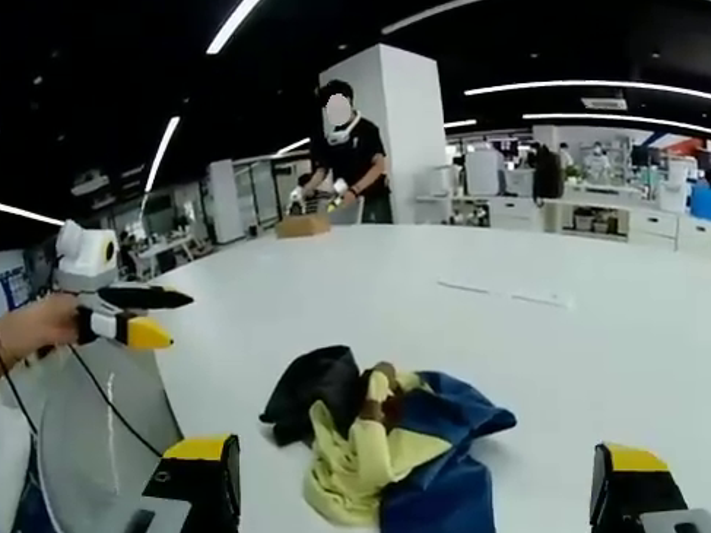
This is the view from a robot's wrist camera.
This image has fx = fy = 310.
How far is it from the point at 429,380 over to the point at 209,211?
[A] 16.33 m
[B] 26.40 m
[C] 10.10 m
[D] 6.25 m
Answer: D
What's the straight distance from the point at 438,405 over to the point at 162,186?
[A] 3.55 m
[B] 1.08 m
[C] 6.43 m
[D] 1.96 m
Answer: C
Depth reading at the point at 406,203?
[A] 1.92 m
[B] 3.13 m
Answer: B
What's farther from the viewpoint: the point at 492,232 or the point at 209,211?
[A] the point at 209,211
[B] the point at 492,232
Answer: A
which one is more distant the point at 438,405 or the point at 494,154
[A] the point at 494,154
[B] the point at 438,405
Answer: A
